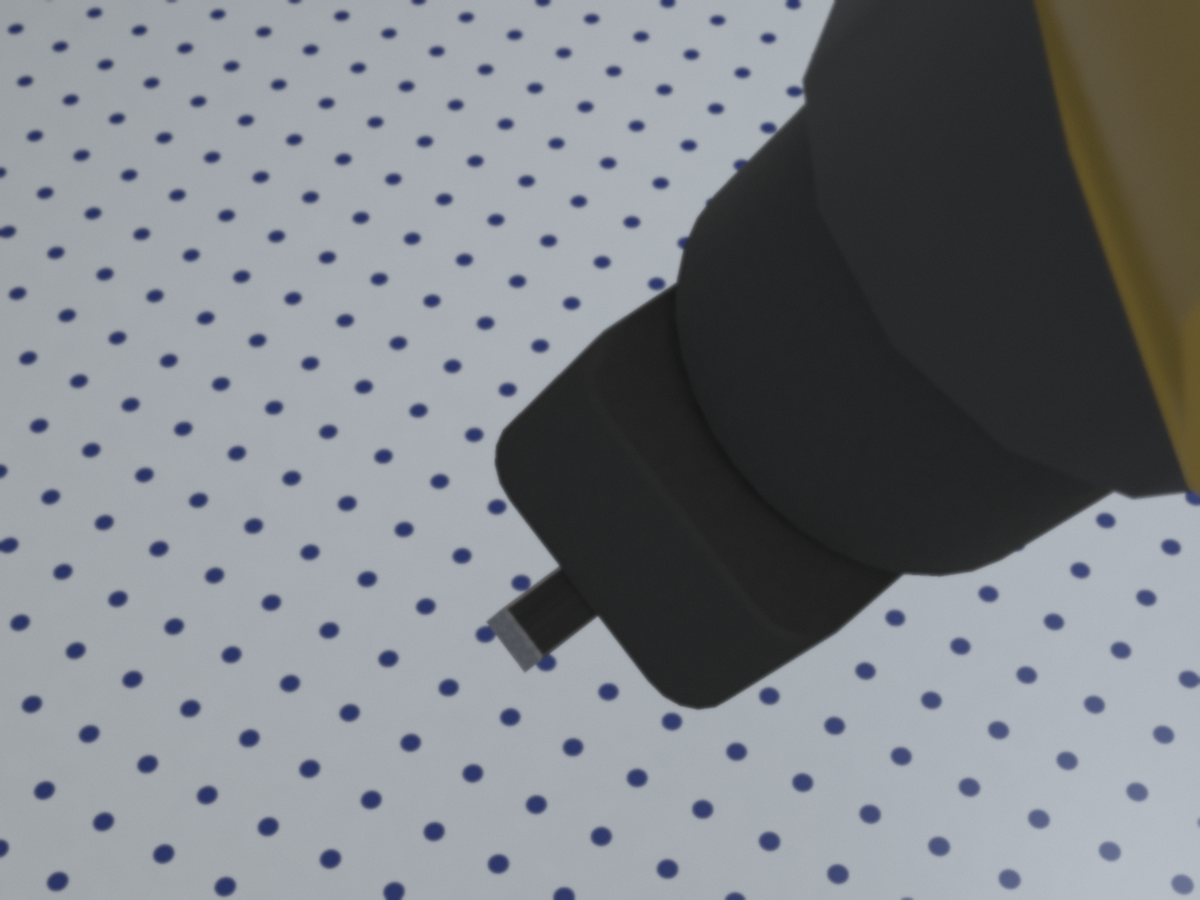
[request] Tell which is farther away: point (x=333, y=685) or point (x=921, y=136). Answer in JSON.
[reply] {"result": "point (x=333, y=685)"}
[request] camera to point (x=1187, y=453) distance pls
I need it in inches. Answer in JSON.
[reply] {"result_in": 7.2}
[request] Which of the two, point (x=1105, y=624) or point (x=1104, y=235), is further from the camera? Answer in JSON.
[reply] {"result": "point (x=1105, y=624)"}
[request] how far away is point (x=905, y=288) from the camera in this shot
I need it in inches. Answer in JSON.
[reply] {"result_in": 9.3}
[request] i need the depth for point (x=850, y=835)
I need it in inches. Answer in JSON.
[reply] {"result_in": 65.5}
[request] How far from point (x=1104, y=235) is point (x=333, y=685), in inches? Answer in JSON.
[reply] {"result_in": 62.6}
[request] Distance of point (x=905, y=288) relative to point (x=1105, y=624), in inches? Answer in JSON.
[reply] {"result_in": 62.6}
